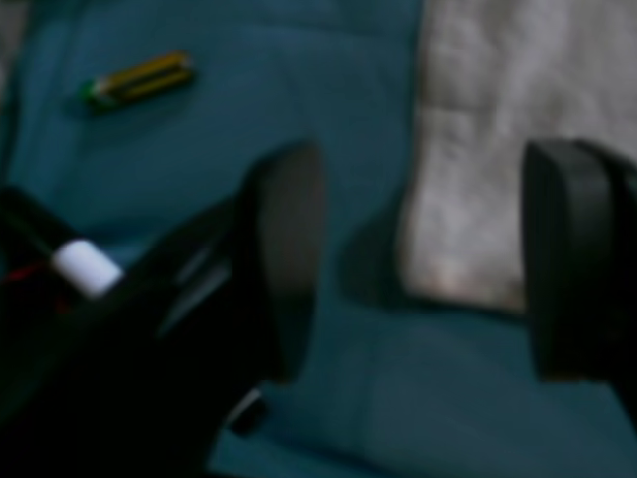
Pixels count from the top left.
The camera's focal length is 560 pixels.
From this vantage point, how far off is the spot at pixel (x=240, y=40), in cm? about 26.9 centimetres
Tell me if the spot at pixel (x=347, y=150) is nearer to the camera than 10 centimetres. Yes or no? no
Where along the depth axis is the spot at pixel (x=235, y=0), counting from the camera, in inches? about 10.8 inches
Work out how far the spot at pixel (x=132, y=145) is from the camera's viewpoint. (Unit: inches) about 10.8 inches
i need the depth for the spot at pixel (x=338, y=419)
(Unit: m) about 0.215 metres
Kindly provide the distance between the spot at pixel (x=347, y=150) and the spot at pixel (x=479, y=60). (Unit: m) about 0.067 metres
